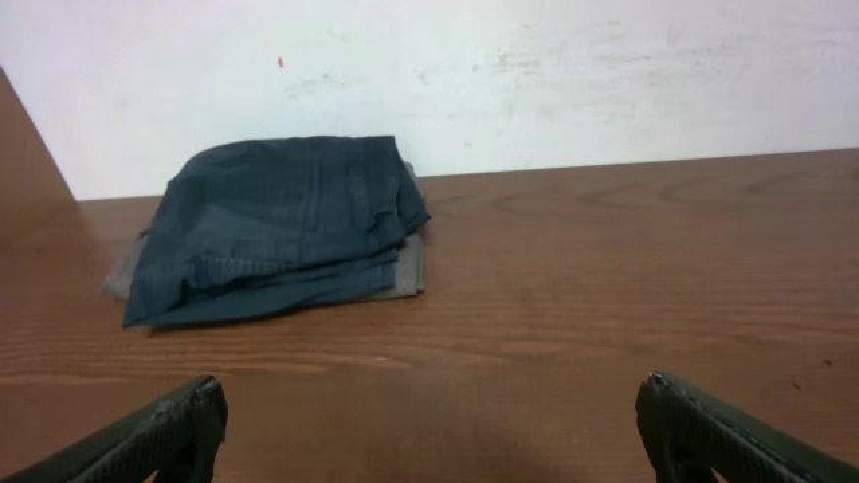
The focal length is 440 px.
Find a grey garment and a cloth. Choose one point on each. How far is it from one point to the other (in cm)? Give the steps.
Grey garment: pixel (410, 286), depth ≈ 38.4 cm
Cloth: pixel (287, 215), depth ≈ 42.7 cm
Gap across the image ≈ 13.8 cm
Depth gap = 42.7 - 38.4 = 4.3 cm
Distance = √(gap across the image² + depth gap²) = √(13.8² + 4.3²) = 14.5 cm
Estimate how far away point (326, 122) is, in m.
0.563
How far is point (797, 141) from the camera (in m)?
0.575
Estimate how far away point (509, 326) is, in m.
0.350
